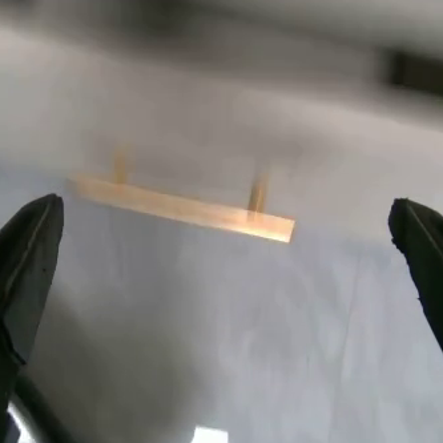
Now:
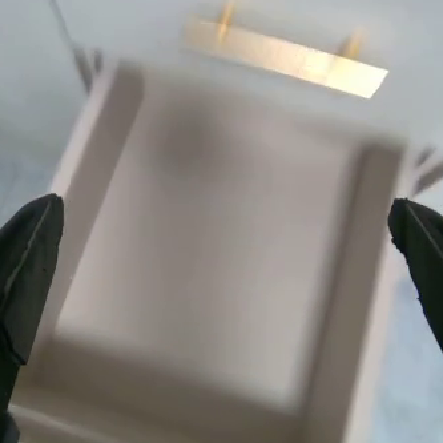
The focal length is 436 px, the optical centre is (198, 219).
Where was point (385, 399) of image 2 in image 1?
[405, 397]
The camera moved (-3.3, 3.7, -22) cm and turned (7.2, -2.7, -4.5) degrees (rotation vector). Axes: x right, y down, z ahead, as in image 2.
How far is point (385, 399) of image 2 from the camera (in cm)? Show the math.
Match in image 1: (405, 397)
Lens distortion: small
With the camera's turn undone = (405, 397) rotated by (-7.2, 2.7, 4.5) degrees = (427, 489)
Shift in y = 489 − 399 = 90 px
Pixels from centre = 489 − 219 = 270 px
Depth = (focal length × move down − pixels from centre × move ahead) / shift = (436 × 3.7 − 270 × (-22)) / 90 = (1613.2 − (-5940)) / 90 = 7553.2 / 90 = 83.9 cm
